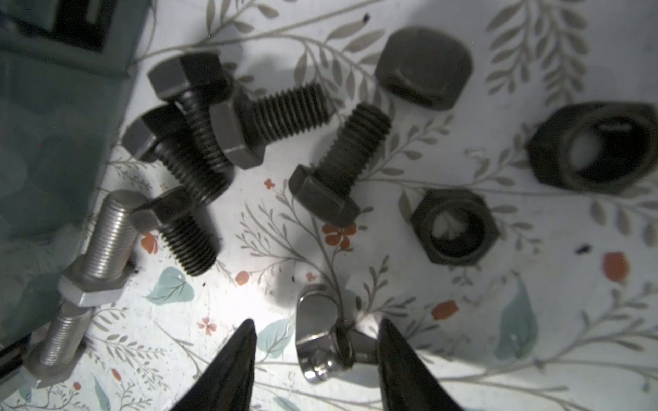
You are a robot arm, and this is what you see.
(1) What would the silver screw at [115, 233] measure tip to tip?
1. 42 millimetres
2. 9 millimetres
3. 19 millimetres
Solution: 1
